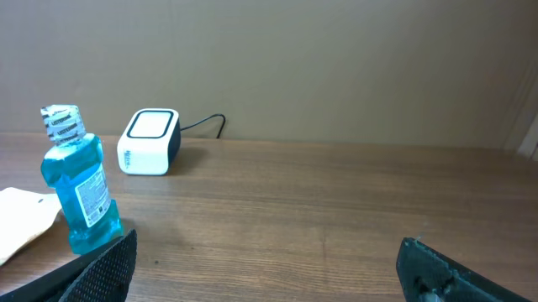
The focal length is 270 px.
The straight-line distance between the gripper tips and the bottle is 267 mm.
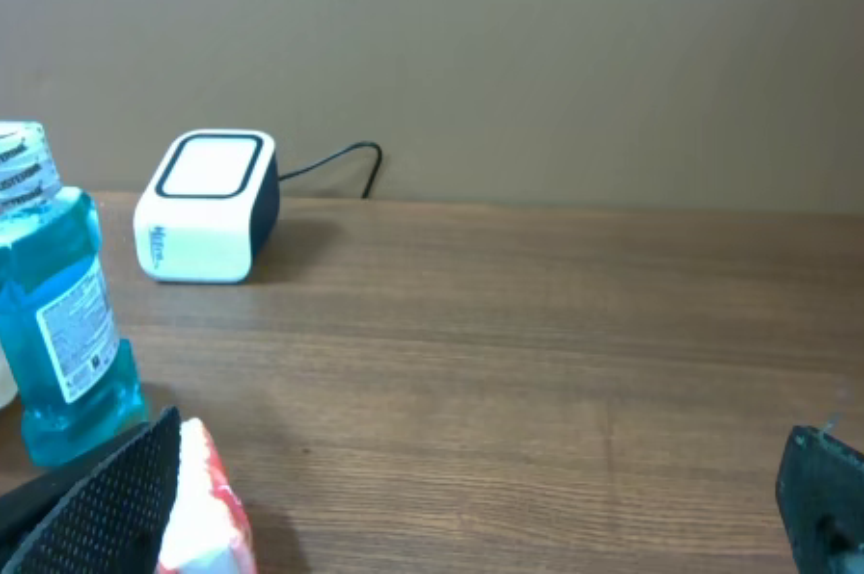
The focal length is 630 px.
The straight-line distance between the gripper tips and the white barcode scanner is 432 mm.
